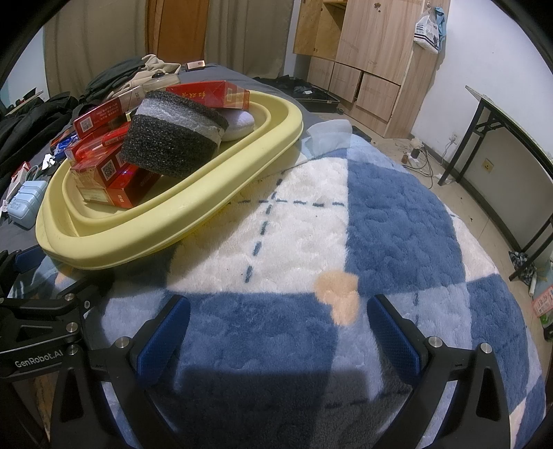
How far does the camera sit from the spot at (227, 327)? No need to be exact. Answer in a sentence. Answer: Measured from the camera, the spot at (227, 327) is 10 cm away.
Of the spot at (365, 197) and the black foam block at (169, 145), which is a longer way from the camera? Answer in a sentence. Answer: Between the spot at (365, 197) and the black foam block at (169, 145), the more distant from the lens is the spot at (365, 197).
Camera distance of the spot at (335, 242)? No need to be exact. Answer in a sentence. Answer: In this image, the depth of the spot at (335, 242) is roughly 14 cm.
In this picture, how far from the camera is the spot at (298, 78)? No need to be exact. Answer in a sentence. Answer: The depth of the spot at (298, 78) is 170 cm.
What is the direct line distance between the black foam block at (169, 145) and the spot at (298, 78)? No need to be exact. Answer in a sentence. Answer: The straight-line distance between the black foam block at (169, 145) and the spot at (298, 78) is 219 cm.
